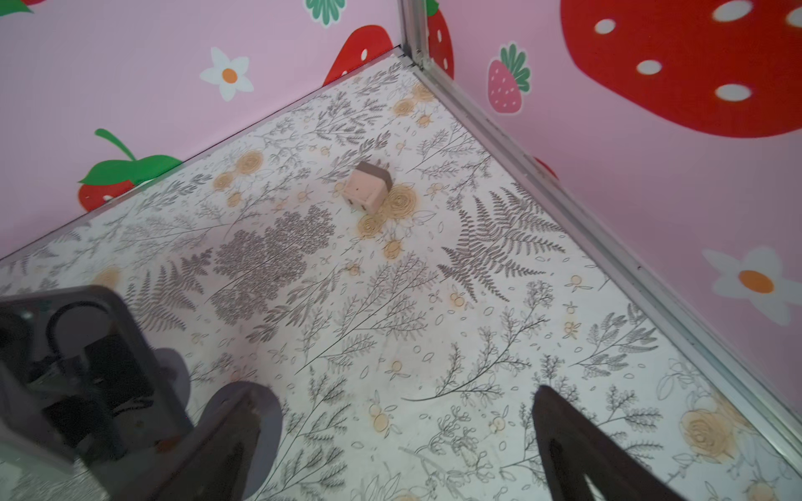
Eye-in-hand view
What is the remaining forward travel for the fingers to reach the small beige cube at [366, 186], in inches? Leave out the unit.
9.2
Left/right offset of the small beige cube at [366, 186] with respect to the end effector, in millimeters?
28 to the left
